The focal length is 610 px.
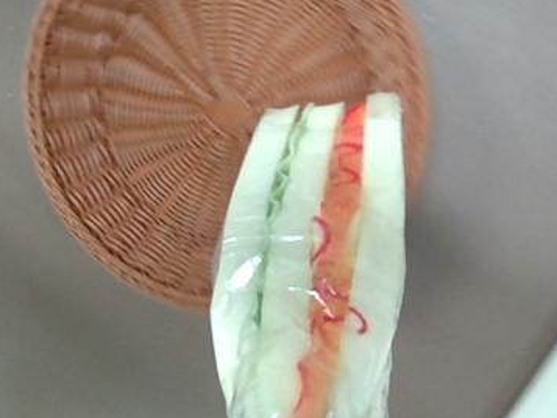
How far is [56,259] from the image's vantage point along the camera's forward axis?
545 mm

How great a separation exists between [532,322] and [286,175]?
0.357 meters

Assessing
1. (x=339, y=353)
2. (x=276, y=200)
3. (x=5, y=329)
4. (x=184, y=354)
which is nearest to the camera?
(x=339, y=353)

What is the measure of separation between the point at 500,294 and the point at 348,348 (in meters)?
0.363

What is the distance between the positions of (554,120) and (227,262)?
13.90 inches

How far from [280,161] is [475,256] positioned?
12.52 inches

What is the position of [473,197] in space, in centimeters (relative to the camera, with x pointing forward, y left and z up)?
(45.5, -15.1, 0.9)

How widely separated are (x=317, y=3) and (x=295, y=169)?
0.292 meters

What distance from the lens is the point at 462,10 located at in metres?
0.433

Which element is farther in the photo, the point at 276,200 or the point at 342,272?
the point at 276,200

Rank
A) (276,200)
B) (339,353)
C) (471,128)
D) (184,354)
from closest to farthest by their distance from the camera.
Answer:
(339,353) → (276,200) → (471,128) → (184,354)

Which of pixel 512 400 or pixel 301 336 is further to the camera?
pixel 512 400

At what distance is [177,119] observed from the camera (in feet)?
1.590

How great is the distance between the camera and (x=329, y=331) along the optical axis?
144 millimetres

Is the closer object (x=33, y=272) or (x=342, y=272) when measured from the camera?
(x=342, y=272)

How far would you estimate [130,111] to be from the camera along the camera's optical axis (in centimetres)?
49.3

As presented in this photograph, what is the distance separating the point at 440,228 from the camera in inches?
18.30

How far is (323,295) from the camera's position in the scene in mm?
151

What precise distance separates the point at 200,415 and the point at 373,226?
1.410ft

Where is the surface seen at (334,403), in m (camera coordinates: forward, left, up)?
(0.132, -0.013, -0.043)

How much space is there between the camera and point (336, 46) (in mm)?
446

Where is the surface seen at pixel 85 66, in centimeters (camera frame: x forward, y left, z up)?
(48.1, 14.5, 10.8)

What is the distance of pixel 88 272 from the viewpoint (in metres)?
0.540
